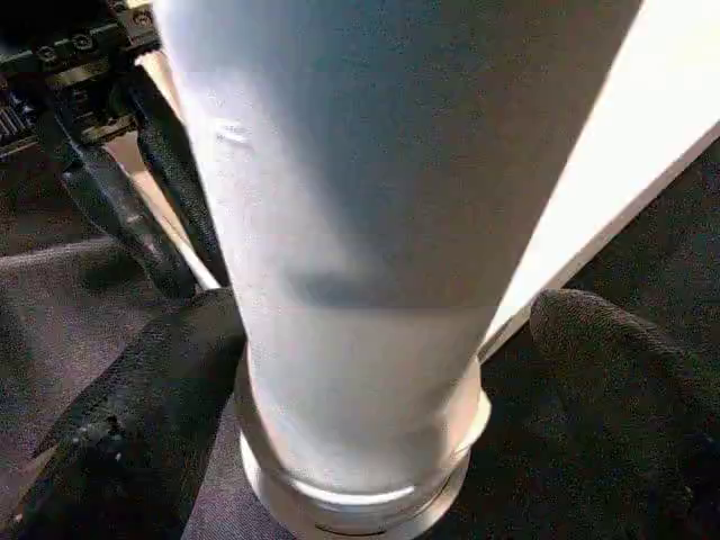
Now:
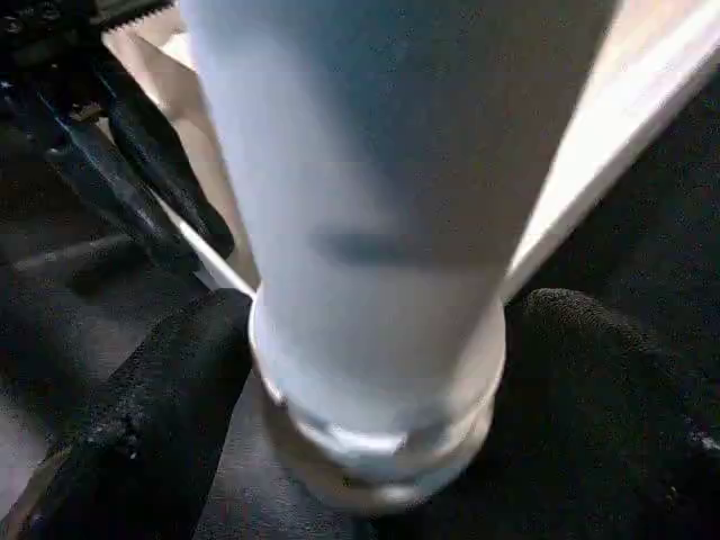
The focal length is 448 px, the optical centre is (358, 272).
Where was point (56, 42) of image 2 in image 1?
[85, 69]
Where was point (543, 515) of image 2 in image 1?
out of view
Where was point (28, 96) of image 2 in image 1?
[53, 117]
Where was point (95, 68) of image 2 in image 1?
[118, 93]
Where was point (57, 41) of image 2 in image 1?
[86, 68]
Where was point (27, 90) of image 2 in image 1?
[53, 112]
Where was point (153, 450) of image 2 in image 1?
on the gripper
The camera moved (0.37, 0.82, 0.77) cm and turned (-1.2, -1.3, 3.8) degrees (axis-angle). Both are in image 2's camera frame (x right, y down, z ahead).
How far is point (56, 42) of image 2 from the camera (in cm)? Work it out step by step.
Match in image 1: (85, 69)
Lens distortion: small
Corrected for the turn = (85, 69) rotated by (1.2, 1.3, -3.8) degrees = (83, 79)
Parallax in y = 79 - 42 = 37 px
Pixels from centre = 79 - 272 = -193 px
Depth = (focal length · move down - pixels from centre · move ahead) / parallax = (448 · 0.82 - (-193) · 0.77) / 37 = (367.36 - (-148.61)) / 37 = 515.97 / 37 = 13.9 cm
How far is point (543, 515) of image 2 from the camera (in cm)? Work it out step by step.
Match in image 1: out of view, so can't triangulate
Depth ≈ 12.3 cm
